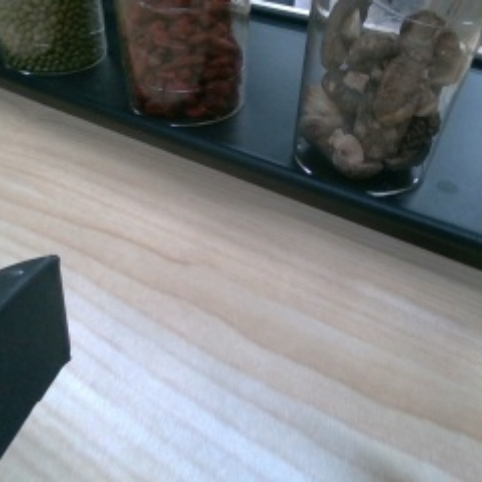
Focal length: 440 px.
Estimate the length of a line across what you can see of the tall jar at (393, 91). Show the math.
Physical span ≈ 6.1 cm
Endpoints: (302, 80), (453, 99)
Apparent span = √((453 - 302)² + (99 - 80)²) = 152 px
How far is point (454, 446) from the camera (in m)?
0.123
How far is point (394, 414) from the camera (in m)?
0.129
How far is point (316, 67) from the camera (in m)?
0.178
